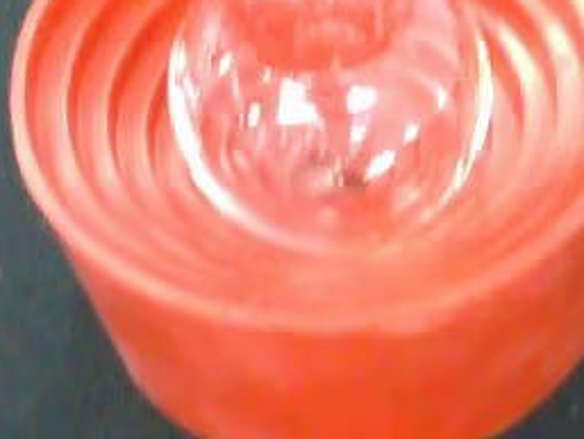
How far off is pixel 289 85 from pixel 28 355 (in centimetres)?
7.5

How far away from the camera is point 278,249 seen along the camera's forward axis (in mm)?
212

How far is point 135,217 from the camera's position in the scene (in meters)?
0.206

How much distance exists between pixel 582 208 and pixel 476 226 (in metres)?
0.017

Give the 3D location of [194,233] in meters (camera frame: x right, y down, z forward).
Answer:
(-0.015, 0.002, 0.210)

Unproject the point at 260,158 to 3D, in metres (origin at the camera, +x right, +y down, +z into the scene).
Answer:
(-0.005, -0.009, 0.210)

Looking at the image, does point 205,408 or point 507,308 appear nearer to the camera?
point 507,308

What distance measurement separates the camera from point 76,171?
8.14 inches

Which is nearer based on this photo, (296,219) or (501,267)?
(501,267)

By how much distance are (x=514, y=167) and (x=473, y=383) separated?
0.033 meters

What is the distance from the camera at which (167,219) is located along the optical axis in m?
0.210

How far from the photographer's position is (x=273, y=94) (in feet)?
0.670

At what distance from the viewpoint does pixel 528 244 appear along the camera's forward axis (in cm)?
18.9

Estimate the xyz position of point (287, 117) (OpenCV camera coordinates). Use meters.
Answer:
(-0.001, -0.015, 0.205)

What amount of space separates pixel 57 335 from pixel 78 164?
0.048 metres

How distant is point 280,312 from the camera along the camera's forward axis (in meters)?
0.186

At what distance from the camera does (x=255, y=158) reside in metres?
0.210

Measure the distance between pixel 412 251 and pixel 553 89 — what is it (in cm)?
3.3

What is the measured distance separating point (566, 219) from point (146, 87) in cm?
7.3

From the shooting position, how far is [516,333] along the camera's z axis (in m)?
0.200
